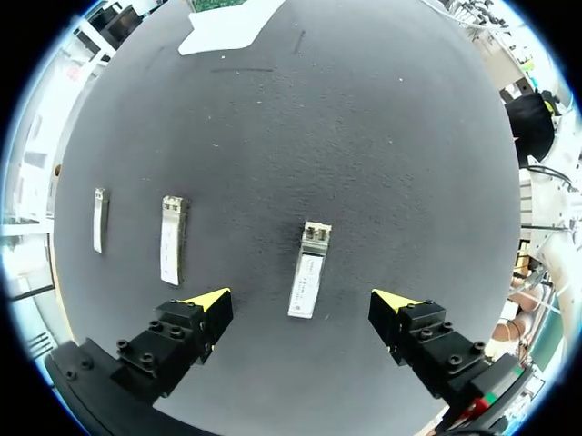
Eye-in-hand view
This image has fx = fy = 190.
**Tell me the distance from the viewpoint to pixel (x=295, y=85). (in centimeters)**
11 centimetres

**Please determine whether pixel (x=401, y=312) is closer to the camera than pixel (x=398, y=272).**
yep

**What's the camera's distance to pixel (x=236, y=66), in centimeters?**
11 centimetres

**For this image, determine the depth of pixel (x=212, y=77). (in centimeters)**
11 centimetres

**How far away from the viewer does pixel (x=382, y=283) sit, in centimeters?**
11 centimetres

